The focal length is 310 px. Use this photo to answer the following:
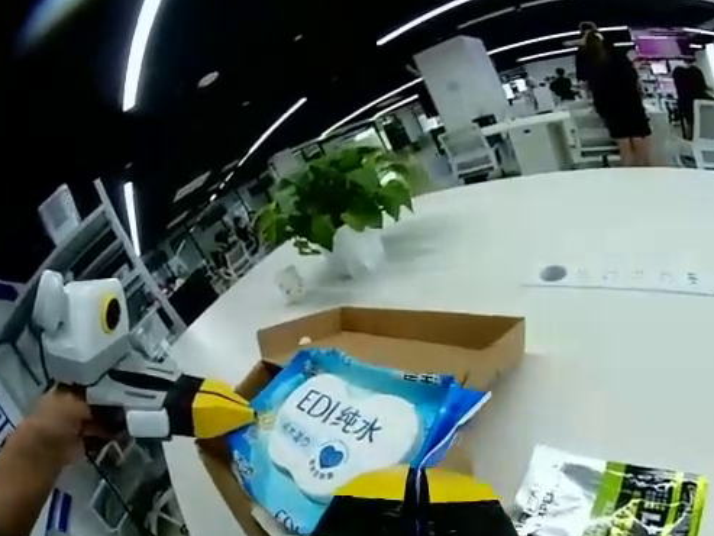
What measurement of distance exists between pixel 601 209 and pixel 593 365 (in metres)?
0.42

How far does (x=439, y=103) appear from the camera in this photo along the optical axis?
4.83 m

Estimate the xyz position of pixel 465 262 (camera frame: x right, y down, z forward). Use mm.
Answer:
(197, -12, 537)

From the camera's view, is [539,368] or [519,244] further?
[519,244]

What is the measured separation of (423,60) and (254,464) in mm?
6060

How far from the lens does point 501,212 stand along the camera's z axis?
0.67 m

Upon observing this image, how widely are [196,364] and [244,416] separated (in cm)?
82.5

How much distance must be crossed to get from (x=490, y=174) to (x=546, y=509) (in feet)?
10.87

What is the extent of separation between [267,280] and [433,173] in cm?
388.2

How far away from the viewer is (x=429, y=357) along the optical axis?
1.056 feet

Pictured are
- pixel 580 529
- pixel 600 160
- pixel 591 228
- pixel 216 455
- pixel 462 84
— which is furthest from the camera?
pixel 462 84

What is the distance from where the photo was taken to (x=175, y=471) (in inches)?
16.52

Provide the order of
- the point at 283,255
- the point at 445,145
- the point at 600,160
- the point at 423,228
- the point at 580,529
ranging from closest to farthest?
the point at 580,529 → the point at 423,228 → the point at 283,255 → the point at 600,160 → the point at 445,145

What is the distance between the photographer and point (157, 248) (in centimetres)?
525.8

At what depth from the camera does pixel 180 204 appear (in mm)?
5503

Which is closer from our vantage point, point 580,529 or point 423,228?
point 580,529

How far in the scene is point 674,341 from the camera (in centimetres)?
17.7

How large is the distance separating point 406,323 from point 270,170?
6.37 meters

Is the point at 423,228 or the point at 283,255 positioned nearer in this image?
the point at 423,228

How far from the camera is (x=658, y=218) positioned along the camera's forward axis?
348 millimetres

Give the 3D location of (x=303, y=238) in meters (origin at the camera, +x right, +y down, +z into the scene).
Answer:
(-0.119, -0.067, 0.670)

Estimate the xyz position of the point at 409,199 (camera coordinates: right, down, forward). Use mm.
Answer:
(106, -149, 640)

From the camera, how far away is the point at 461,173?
306.9cm
